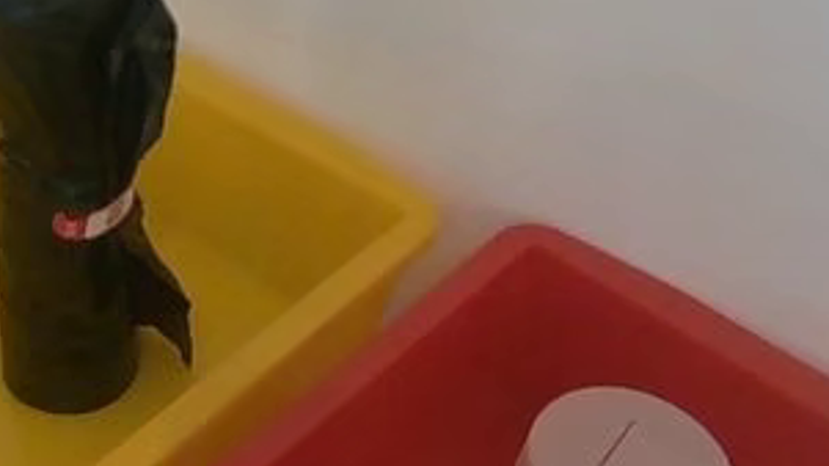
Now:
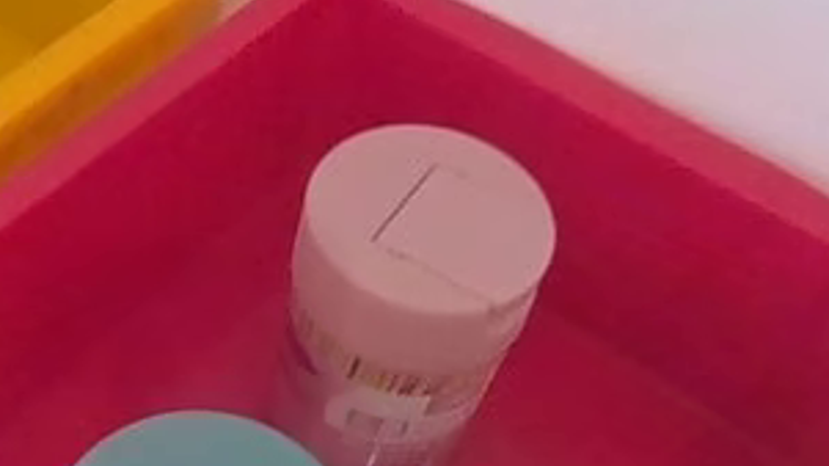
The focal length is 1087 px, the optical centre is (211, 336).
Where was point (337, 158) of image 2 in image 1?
[550, 414]
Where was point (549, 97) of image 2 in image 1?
[716, 358]
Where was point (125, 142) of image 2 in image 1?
[367, 386]
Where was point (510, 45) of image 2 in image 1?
[681, 310]
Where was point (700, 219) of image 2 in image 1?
out of view
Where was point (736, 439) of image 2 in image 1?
out of view
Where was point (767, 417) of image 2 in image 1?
out of view
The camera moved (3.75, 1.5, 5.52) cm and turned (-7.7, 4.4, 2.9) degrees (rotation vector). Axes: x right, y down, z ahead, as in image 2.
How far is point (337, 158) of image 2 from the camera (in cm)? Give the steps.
Same point in image 1: (550, 414)
Lens distortion: small
With the camera's turn undone = (550, 414) rotated by (7.7, -4.4, -2.9) degrees = (460, 253)
Parallax in x = 460 - 337 = 123 px
Pixels from centre = 460 - 211 = 249 px
Depth = (focal length * move right - pixels from centre * move ahead) / parallax = (1087 * 3.75 - 249 * 5.52) / 123 = (4076.25 - 1374.48) / 123 = 2701.77 / 123 = 22.0 cm
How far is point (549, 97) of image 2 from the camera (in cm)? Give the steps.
Same point in image 1: (716, 358)
Lens distortion: small
With the camera's turn undone = (716, 358) rotated by (7.7, -4.4, -2.9) degrees = (618, 190)
Parallax in y = 190 - 97 = 93 px
Pixels from centre = 190 - 336 = -146 px
Depth = (focal length * move down - pixels from centre * move ahead) / parallax = (1087 * 1.5 - (-146) * 5.52) / 93 = (1630.5 - (-805.92)) / 93 = 2436.42 / 93 = 26.2 cm
